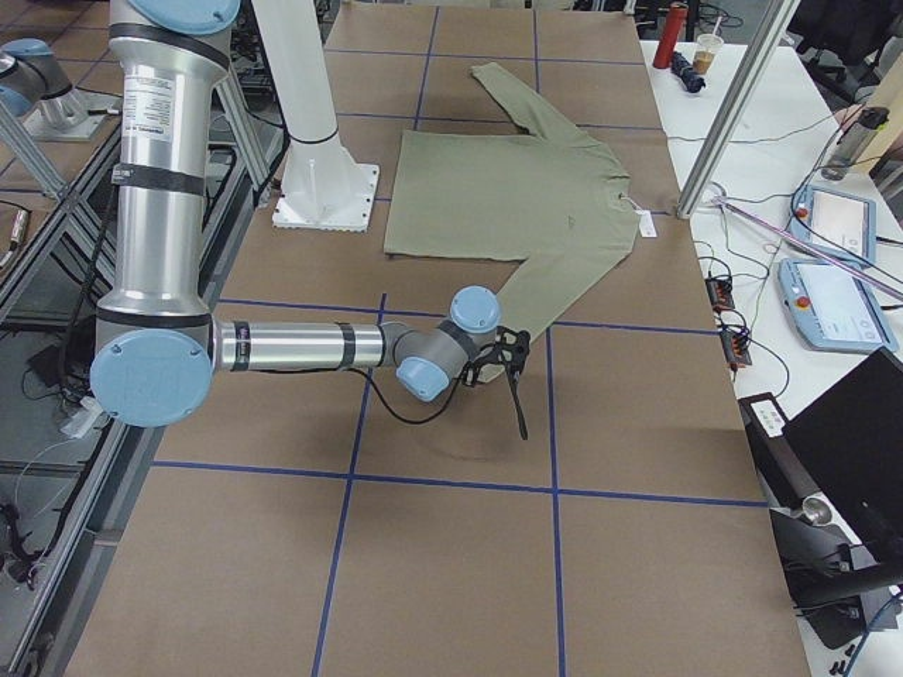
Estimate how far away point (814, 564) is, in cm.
98.6
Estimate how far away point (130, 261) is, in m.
0.564
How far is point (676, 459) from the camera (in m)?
1.043
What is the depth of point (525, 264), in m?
1.324
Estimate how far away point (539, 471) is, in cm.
103.0
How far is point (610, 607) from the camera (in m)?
0.892
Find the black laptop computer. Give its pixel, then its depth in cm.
(852, 433), 86.0 cm
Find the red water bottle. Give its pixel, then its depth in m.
(673, 26), 1.945 m
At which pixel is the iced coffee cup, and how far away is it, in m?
(708, 45), 2.007 m
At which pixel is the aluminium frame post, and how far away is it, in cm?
(771, 31), 102.7 cm
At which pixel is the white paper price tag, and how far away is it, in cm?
(646, 226), 141.9 cm
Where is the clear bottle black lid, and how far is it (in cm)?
(854, 137), 162.7 cm
